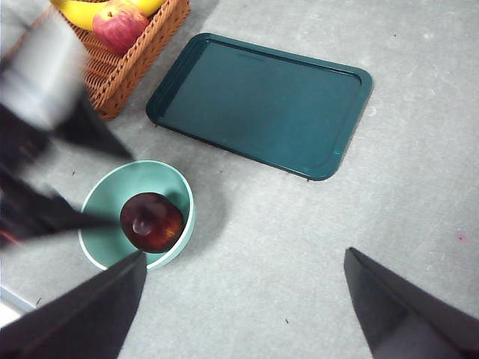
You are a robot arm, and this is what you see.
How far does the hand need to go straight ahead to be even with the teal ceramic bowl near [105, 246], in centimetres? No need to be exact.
20 cm forward.
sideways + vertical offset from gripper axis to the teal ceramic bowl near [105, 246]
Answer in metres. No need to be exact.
In the gripper's own frame, pointing the fingers straight at the teal ceramic bowl near [105, 246] calls for a shift of 0.15 m to the left and 0.12 m down.
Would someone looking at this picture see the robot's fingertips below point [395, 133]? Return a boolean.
True.
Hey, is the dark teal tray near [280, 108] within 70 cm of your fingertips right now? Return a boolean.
True
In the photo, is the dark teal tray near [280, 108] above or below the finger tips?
The dark teal tray near [280, 108] appears above the finger tips in the photo.
